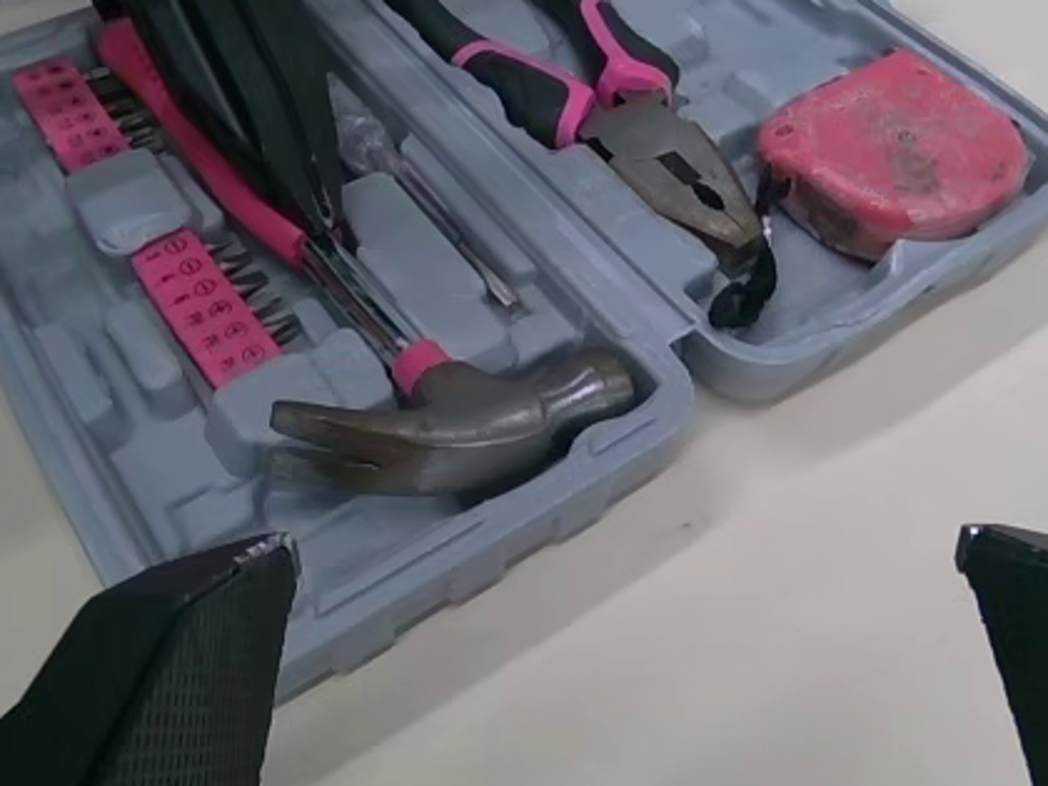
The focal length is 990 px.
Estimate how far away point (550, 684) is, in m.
0.186
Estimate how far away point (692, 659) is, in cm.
19.0
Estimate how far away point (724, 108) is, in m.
0.266
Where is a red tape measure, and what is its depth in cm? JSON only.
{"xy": [894, 131], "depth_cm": 24.7}
